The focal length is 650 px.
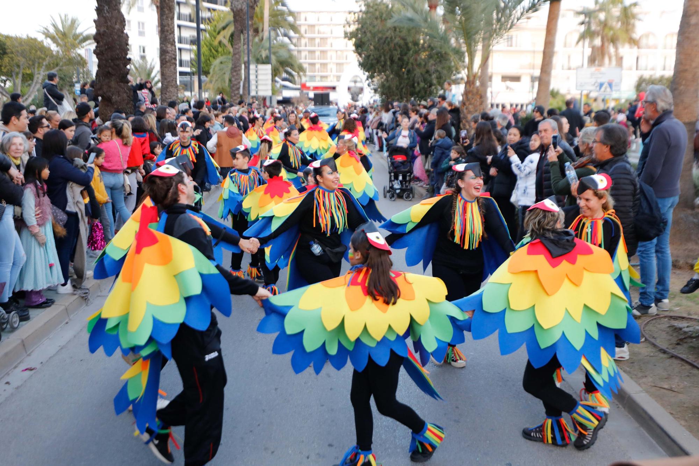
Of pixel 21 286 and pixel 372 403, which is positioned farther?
pixel 21 286

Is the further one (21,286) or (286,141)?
(286,141)

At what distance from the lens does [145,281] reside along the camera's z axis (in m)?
3.67

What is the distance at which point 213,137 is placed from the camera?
13477 millimetres

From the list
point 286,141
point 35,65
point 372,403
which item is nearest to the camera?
point 372,403

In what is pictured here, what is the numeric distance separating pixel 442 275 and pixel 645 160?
2.99m

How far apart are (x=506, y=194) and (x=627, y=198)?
3100mm

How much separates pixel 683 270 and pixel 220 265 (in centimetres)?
656

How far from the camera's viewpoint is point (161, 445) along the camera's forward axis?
4098 mm

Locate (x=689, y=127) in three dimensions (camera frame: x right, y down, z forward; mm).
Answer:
(4506, -1404, 8672)

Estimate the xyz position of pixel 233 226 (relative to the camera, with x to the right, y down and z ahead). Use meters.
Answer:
(-1.51, -0.08, 8.52)

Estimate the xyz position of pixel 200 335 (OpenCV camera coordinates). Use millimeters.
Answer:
(-865, 593, 3785)

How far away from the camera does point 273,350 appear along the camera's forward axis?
388 cm

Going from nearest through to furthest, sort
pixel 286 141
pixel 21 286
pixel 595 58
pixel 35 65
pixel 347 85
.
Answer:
pixel 21 286, pixel 286 141, pixel 35 65, pixel 347 85, pixel 595 58

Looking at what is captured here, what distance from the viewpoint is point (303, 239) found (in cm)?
594

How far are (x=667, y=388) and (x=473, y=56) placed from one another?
12548mm

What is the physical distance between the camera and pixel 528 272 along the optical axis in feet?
13.3

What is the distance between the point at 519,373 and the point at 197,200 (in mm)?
3734

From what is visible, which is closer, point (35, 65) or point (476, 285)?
point (476, 285)

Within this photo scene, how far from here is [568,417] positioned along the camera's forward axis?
15.3 ft

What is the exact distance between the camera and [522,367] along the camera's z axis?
18.8 feet

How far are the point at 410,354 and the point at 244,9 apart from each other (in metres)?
31.8

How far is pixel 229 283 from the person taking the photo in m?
3.98
